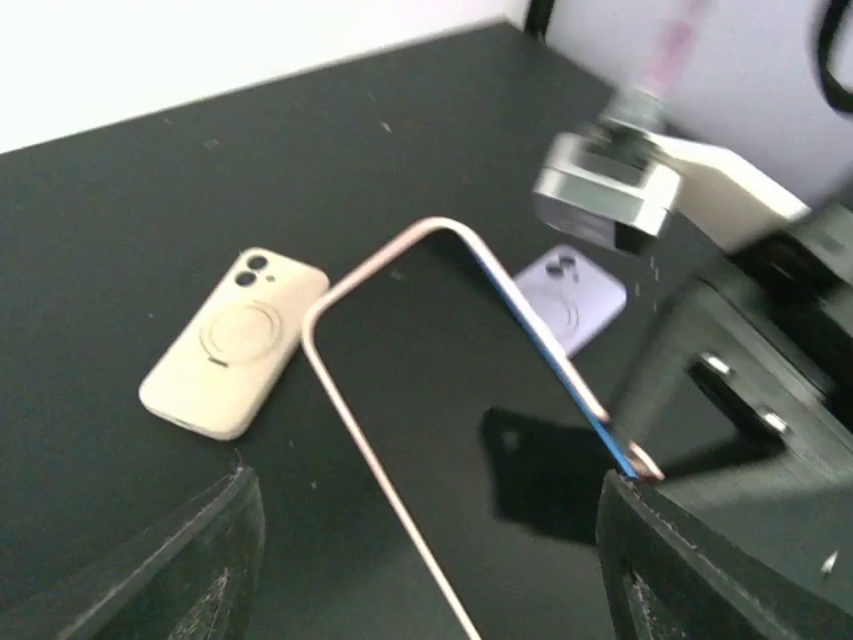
Input: Which direction should the lavender phone seen at <576, 296> be nudged, left or right, to bring it sideways toward the beige cased phone seen at <233, 344> in the picture?
Output: left
Input: Reading across the image the way English is read, which one comes later, the beige cased phone seen at <233, 344> or the lavender phone seen at <576, 296>?
Output: the lavender phone
